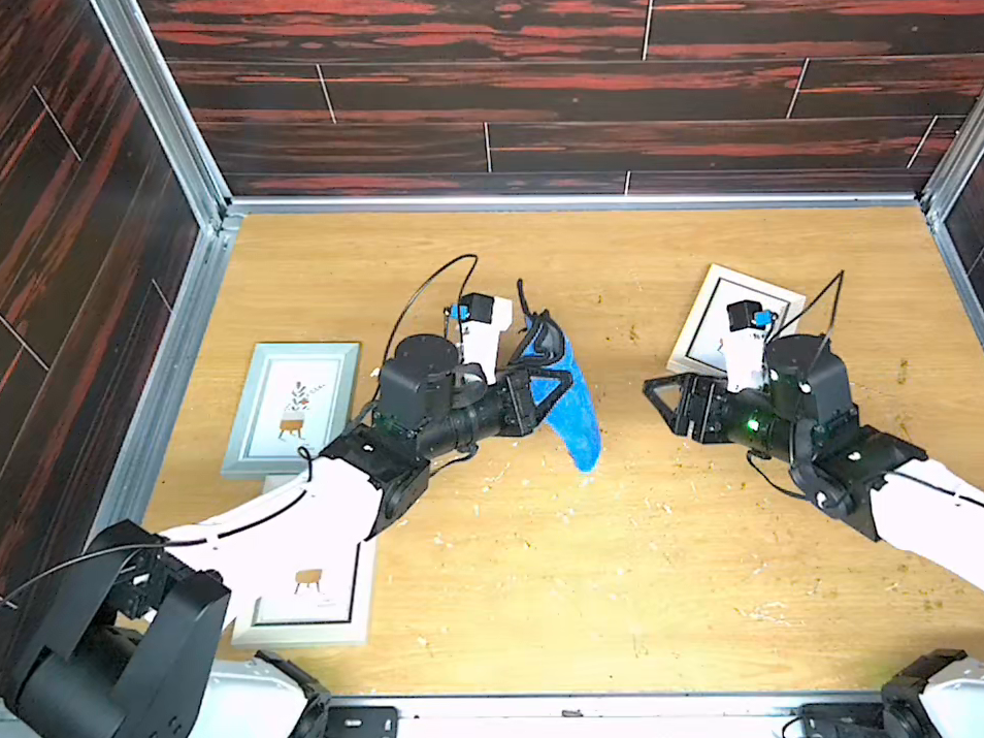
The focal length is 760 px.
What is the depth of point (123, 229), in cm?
101.1
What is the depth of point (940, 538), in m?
0.552
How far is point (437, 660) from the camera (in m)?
0.810
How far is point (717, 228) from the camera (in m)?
1.202
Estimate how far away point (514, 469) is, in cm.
95.0
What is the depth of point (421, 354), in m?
0.672
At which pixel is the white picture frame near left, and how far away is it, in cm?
(329, 597), 83.9 cm
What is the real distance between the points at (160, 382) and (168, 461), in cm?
15.9
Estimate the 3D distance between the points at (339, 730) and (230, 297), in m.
0.617
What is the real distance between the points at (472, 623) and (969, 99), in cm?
99.3
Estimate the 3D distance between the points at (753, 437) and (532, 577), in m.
0.316
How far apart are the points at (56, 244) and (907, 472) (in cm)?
91.1
